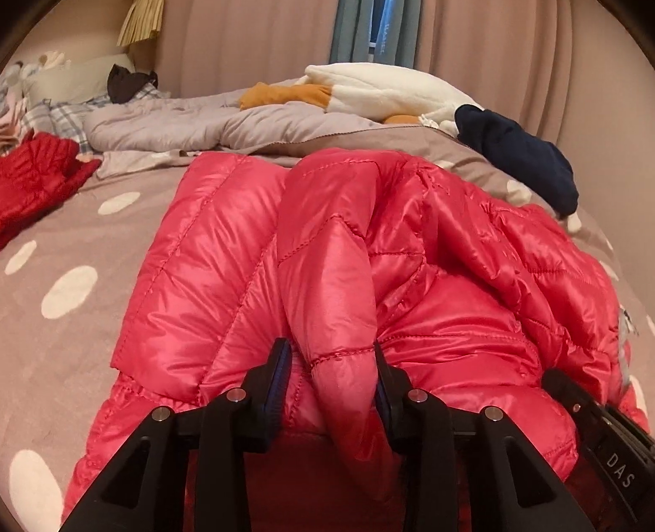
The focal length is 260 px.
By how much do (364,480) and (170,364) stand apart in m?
0.09

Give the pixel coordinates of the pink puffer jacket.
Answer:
(371, 254)

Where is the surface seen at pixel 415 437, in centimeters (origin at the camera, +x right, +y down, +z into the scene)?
(2.5, 4.7, 5.8)

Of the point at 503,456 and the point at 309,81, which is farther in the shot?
the point at 309,81

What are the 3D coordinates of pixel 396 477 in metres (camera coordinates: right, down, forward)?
(0.023, 0.069, 0.062)

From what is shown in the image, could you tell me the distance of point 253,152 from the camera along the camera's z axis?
1.281ft

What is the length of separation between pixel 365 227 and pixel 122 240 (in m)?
0.24

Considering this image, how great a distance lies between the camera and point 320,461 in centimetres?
7.2

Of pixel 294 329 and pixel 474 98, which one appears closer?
pixel 294 329

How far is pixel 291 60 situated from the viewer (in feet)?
3.07

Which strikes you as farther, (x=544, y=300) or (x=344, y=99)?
(x=344, y=99)

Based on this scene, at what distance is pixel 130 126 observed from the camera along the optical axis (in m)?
0.48

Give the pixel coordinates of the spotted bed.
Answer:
[68, 288]

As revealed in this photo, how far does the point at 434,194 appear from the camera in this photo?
117mm

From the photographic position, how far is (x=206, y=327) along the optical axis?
9.7 cm

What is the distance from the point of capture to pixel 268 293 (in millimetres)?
110

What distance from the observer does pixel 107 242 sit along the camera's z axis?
7.73 inches

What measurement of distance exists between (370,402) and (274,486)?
1.84 inches

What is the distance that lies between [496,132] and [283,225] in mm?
508
